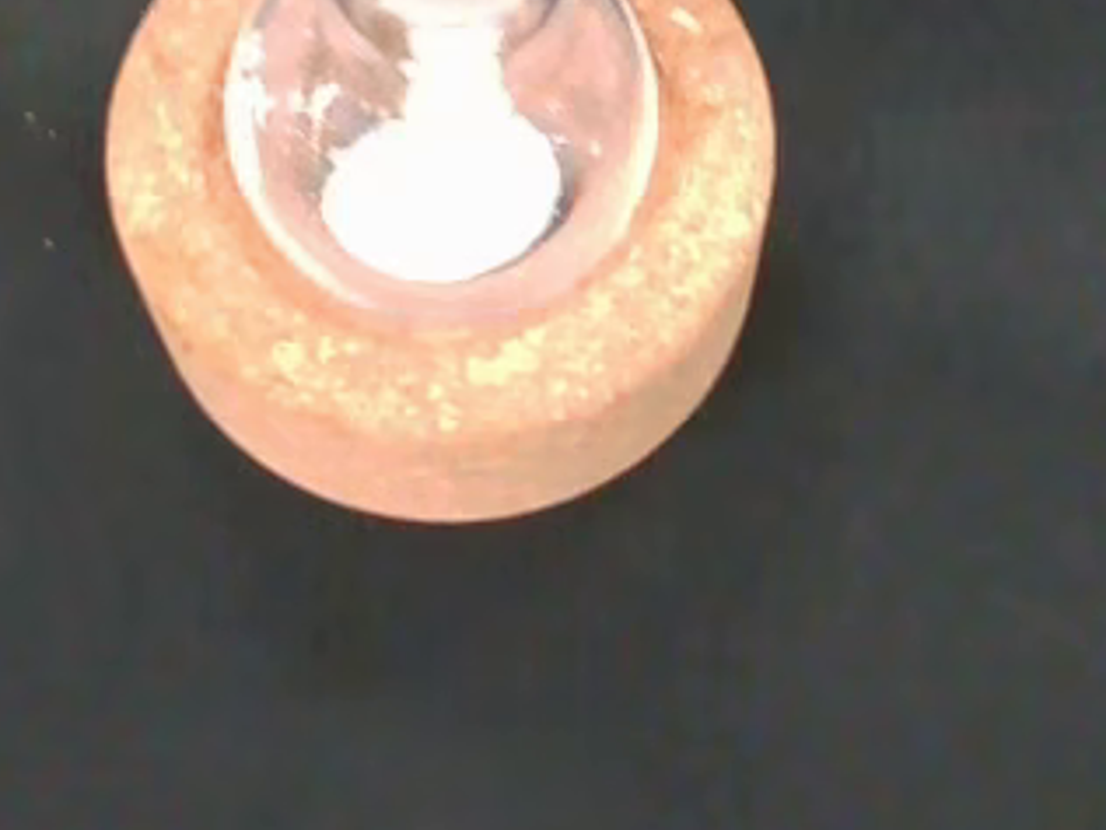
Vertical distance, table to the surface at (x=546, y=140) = 38 mm
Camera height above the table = 254 mm
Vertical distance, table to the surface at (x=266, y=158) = 34 mm
